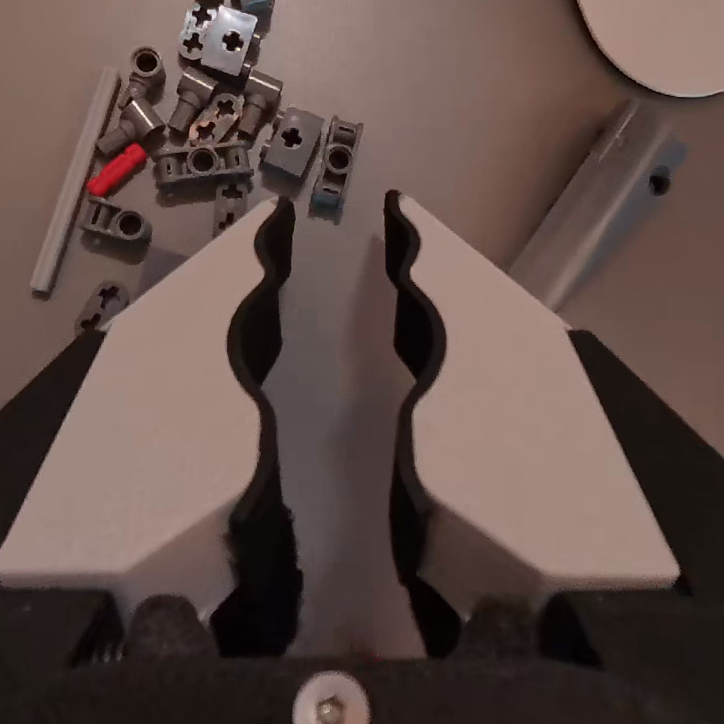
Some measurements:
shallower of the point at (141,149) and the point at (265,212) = the point at (265,212)
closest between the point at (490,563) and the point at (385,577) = the point at (490,563)
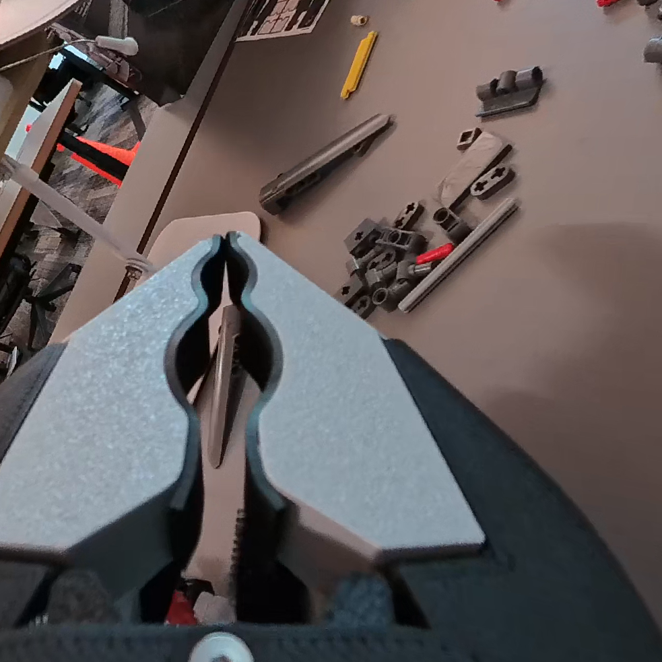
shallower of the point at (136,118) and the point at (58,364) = the point at (58,364)
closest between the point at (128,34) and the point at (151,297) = the point at (151,297)
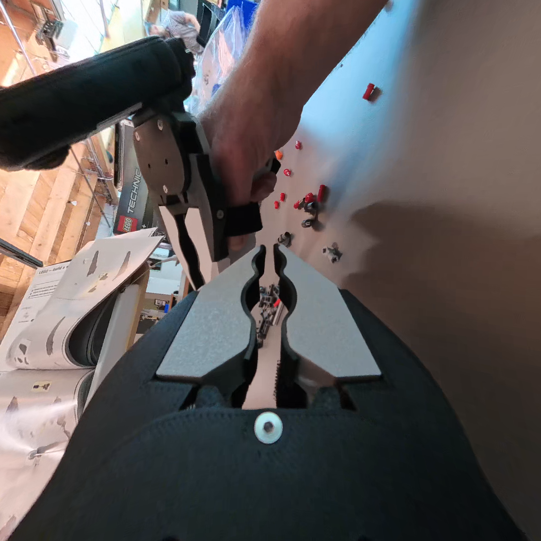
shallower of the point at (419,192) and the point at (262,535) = the point at (262,535)
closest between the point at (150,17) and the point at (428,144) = the point at (428,144)
